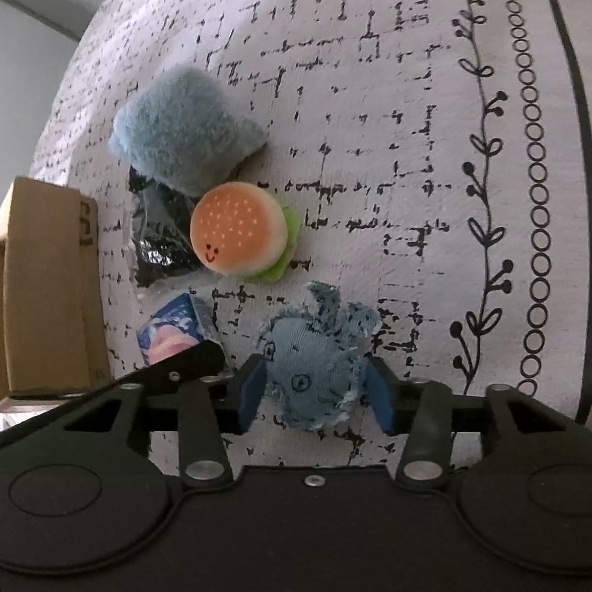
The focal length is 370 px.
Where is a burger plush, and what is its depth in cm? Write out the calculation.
Pixel: (237, 235)
Edges: (237, 276), (250, 183)
Size in pixels = √((250 - 237)² + (276 - 183)²) = 94 px
True size ≈ 4.8 cm
Depth = focal length · true size / size in pixels = 370 · 4.8 / 94 = 18.9 cm
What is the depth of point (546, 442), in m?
0.057
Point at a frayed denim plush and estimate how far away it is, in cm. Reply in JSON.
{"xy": [317, 369], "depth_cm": 13.1}
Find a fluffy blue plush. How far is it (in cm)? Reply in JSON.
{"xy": [185, 131], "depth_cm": 16.7}
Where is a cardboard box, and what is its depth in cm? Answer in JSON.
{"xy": [41, 290], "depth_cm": 24.5}
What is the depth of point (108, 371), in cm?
27.3
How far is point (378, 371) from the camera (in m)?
0.112
